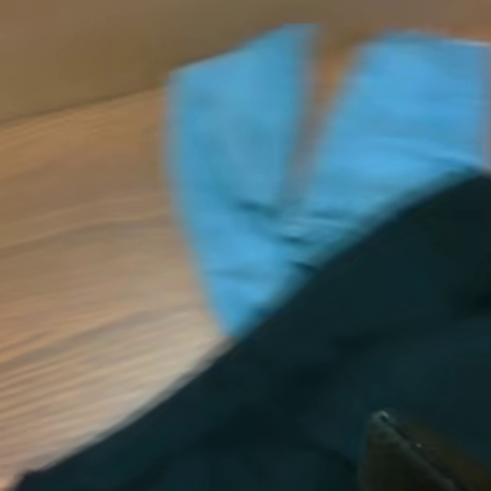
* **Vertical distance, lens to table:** 0.512 m
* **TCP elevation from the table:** 0.413 m
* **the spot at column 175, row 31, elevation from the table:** 0.079 m
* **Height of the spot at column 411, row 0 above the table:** 0.052 m
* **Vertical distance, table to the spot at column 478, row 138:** 0.000 m
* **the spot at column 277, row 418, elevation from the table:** 0.038 m
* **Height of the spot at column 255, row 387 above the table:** 0.029 m
